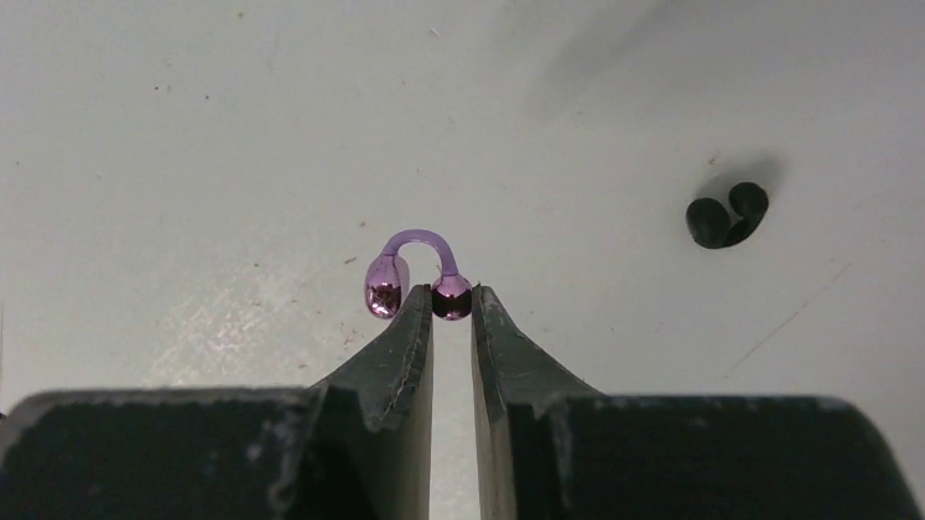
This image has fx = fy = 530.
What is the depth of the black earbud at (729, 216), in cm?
17.2
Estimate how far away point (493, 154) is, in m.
0.19
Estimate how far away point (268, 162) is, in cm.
20.6
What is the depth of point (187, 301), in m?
0.24
